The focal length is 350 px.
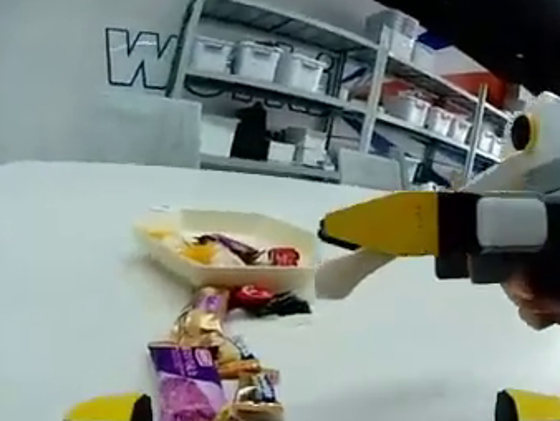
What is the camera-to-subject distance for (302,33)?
2690mm

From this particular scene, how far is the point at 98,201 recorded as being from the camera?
567 millimetres

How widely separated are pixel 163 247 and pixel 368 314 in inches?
8.03

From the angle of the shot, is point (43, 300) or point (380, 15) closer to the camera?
point (43, 300)

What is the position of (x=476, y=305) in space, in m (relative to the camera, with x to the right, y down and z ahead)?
(0.234, 0.112, 0.361)

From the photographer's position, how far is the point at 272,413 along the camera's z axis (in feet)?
0.561

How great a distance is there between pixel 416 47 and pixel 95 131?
2955 millimetres

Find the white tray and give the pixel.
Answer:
[229,249]

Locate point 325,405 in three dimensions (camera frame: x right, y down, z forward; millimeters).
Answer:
(25, 115, 183)

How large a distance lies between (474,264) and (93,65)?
2851 millimetres

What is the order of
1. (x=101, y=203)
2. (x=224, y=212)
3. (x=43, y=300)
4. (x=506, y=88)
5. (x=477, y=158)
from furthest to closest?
(x=506, y=88), (x=477, y=158), (x=101, y=203), (x=224, y=212), (x=43, y=300)

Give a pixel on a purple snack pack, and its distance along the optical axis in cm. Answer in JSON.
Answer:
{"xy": [191, 393], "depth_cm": 15.5}

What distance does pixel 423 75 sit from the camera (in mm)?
3033

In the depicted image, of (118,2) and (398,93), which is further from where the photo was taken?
(398,93)

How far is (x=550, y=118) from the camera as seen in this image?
0.492ft

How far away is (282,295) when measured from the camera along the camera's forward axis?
0.300 meters

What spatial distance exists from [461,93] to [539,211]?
3.853 meters

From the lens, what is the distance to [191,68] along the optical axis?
82.81 inches

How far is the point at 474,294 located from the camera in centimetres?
40.1
